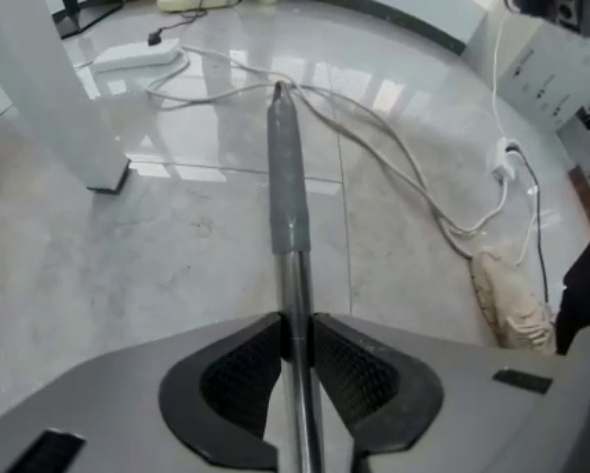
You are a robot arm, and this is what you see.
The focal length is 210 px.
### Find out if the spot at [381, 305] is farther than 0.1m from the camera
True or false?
True

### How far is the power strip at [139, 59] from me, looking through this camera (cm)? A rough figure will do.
29cm

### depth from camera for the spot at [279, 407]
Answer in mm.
170mm

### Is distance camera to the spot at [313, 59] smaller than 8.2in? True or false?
False

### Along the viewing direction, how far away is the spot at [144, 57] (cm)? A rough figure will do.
29cm

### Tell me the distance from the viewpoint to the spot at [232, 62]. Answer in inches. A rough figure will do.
13in

